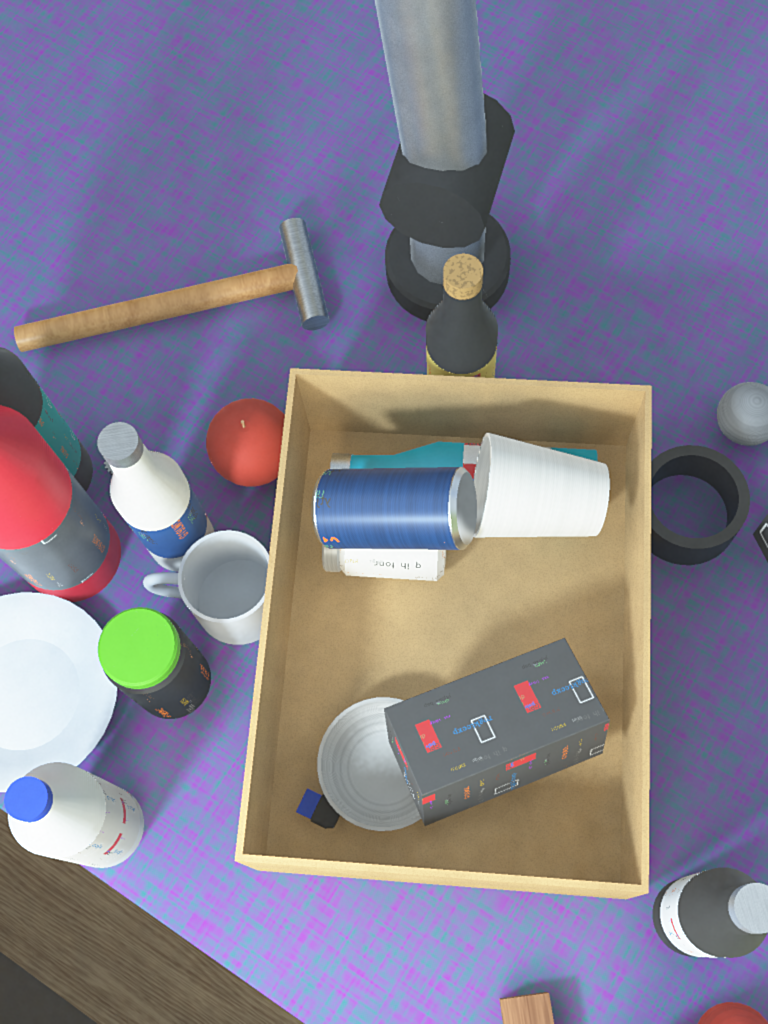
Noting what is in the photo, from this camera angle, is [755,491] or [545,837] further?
[755,491]

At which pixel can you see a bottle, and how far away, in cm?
[462,324], 97.7 cm

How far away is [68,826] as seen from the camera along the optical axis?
34.44 inches

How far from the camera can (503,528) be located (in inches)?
39.02

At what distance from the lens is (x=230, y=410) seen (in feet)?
3.548

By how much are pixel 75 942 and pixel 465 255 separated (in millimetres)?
1199

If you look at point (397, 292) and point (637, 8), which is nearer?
point (397, 292)

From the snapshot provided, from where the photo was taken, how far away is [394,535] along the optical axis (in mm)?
972

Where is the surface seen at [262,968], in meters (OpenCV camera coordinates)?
(-0.098, 0.367, 0.990)

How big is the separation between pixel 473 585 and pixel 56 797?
403 mm

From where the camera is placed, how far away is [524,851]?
3.304 feet

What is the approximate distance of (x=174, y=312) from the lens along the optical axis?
117.5 centimetres

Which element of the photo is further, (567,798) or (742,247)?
(742,247)

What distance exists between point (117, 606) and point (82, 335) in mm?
269

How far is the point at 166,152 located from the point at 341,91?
0.191 meters

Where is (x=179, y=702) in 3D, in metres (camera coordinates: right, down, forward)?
(-0.168, 0.156, 1.010)

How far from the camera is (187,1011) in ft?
5.444

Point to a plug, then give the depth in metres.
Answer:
(318, 809), 1.014 metres

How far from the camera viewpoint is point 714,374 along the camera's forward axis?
1.144 metres
